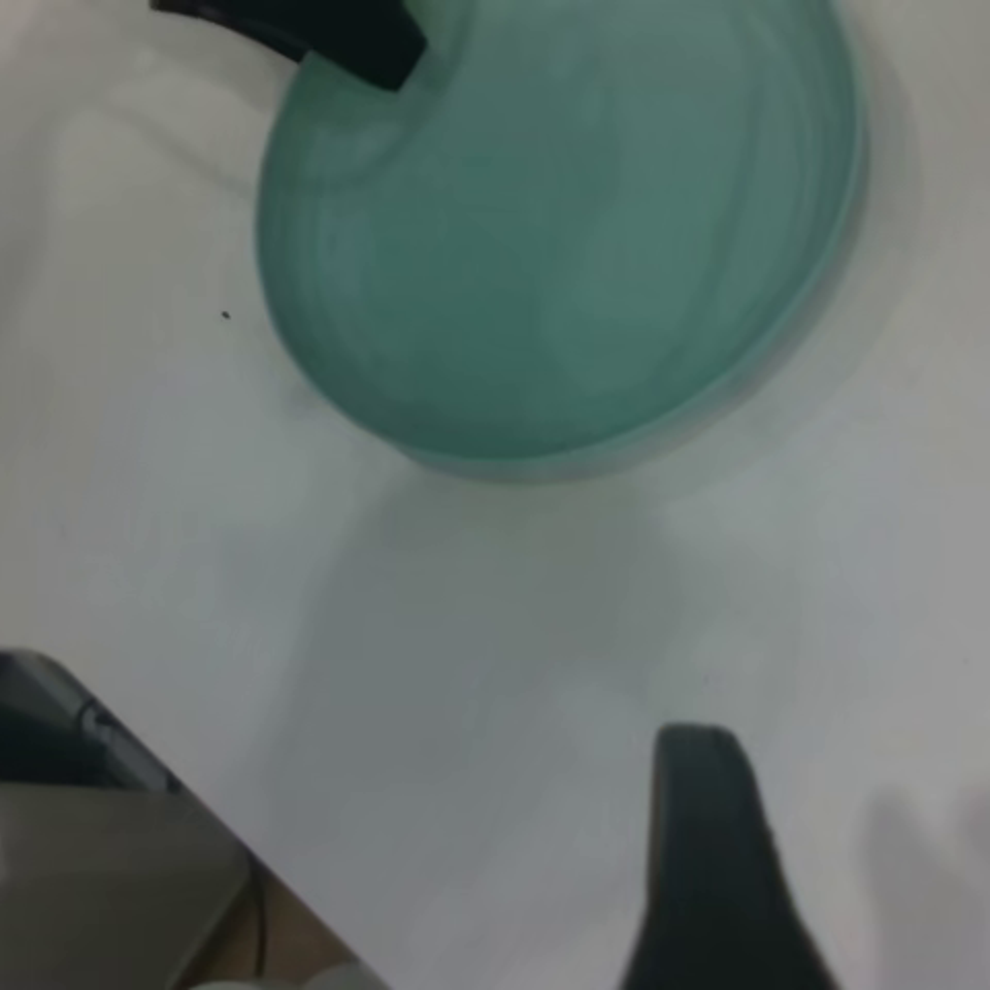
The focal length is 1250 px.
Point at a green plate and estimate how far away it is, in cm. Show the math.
Location: (529, 248)
Edges: (258, 234), (840, 234)
Span in pixels = 840 - 258 = 582 px
Actual span: about 19.2 cm
Depth = focal length * actual span / span in pixels = 1250 * 19.2 / 582 = 41.2 cm
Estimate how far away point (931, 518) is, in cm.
34.9
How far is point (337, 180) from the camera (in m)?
0.44
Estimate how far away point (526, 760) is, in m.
0.38
